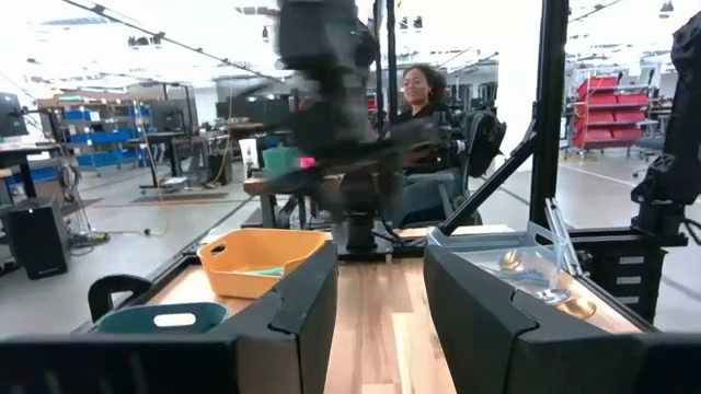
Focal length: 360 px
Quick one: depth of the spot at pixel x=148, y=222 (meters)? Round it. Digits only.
3.97
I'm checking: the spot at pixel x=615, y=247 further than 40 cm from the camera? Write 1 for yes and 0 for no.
1
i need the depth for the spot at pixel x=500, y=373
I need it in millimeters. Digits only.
65
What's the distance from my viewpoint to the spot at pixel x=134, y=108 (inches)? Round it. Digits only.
203
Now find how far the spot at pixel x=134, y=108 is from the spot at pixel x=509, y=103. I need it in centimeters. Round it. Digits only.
525
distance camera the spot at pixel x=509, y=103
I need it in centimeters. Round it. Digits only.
450
